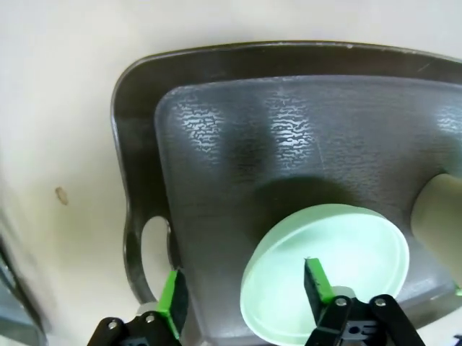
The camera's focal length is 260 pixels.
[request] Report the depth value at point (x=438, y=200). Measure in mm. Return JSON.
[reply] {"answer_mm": 157}
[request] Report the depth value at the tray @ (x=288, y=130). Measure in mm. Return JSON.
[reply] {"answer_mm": 160}
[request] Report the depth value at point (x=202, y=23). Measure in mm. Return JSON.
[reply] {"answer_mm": 137}
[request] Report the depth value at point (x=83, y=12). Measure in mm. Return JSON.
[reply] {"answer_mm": 125}
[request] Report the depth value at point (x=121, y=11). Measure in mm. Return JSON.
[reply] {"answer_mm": 129}
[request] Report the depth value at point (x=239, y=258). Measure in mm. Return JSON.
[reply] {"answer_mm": 187}
